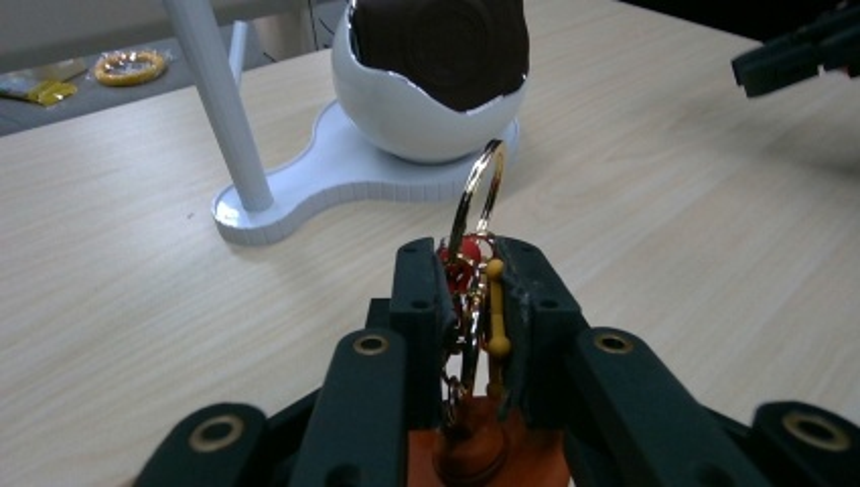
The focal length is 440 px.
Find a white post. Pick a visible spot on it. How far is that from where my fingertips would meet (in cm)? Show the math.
Where the fingertips would meet: at (467, 272), depth ≈ 11.4 cm
White post: at (207, 70), depth ≈ 22.0 cm
Forward = object depth − fingertip depth = 22.0 − 11.4 = 10.6 cm
Right of the fingertips ≈ -12.1 cm
Down from the fingertips ≈ -9.5 cm
Straight-line distance = √(forward² + right² + down²) = √(10.6² + (-12.1)² + (-9.5)²) = 18.7 cm
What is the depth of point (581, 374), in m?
0.07
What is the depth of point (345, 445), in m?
0.05
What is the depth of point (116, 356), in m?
0.22
